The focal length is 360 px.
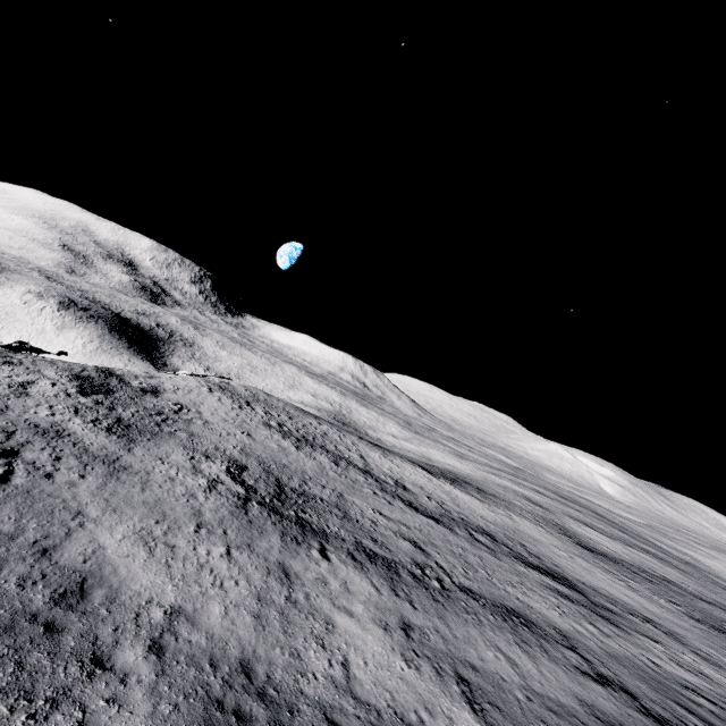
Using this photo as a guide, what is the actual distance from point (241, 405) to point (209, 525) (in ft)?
87.7

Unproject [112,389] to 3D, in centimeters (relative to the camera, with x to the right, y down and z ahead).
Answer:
(-1804, 192, 2619)

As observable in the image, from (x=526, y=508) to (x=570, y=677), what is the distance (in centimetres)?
4474

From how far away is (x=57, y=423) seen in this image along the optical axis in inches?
688

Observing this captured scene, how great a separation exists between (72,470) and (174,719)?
10.8 m

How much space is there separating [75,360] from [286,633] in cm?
9343

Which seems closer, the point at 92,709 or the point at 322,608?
the point at 92,709

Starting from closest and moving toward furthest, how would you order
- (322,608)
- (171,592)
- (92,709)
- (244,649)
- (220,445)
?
(92,709), (244,649), (171,592), (322,608), (220,445)

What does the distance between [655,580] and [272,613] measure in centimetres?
4975

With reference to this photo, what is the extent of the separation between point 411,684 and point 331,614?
2.87 m

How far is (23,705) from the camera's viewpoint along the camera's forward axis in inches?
225

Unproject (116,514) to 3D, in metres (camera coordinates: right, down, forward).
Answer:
(-8.07, 4.95, 11.87)

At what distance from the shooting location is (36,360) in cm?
2572

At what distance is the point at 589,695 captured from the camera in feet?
39.7

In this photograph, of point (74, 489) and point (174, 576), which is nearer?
point (174, 576)

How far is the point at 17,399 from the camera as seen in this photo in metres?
18.2

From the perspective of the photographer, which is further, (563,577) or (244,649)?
(563,577)

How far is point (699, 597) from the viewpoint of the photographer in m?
41.7

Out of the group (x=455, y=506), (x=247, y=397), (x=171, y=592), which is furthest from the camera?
(x=247, y=397)

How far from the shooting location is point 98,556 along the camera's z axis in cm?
972

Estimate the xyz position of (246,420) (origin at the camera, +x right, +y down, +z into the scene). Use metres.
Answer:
(-10.86, 5.35, 33.91)

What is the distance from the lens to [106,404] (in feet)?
74.8

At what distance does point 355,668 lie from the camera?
9312 millimetres
